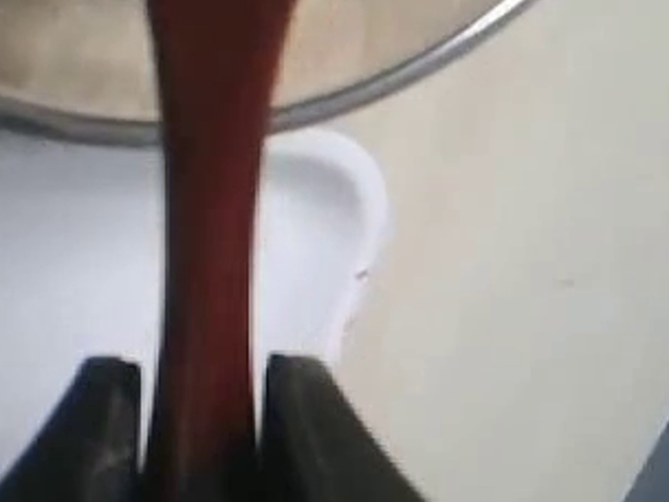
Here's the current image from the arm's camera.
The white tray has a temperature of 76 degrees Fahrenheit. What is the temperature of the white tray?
The white tray is at 76 degrees Fahrenheit.
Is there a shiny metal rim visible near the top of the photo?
Yes, there is
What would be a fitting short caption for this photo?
Gripper holding a reddish-brown utensil
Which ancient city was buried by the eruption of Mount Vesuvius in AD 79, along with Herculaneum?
The city of Pompeii was buried along with Herculaneum.
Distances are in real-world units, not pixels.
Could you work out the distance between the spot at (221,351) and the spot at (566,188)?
~0.195 m
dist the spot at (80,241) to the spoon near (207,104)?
approx 0.113 m
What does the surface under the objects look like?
A pale, cream-coloured surface
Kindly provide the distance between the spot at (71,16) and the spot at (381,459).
Somewhere around 0.059 m.
